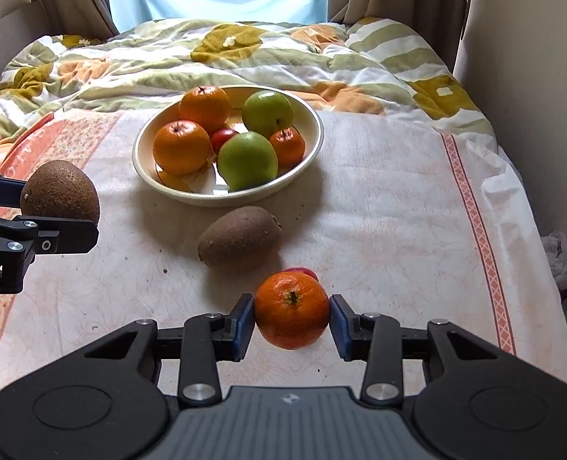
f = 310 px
> How far off is the point at (345,248) from whoever took this picture? Round it.
26 centimeters.
> Range to the rumpled flowered duvet @ (202,59)? Round it.
87 centimeters.
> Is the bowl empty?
No, there are several fruits in the bowl.
> Can you estimate how far the small mandarin @ (291,309) is from the pale printed cloth @ (389,221)? Round it.
19 centimeters.
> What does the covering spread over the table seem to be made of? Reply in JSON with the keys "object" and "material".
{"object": "table covering", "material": "fabric"}
> Which one is closer up, the cream bowl @ (146,167) or the small mandarin @ (291,309)?
The small mandarin.
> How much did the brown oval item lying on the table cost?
I can't tell from the photo what the brown oval item cost.
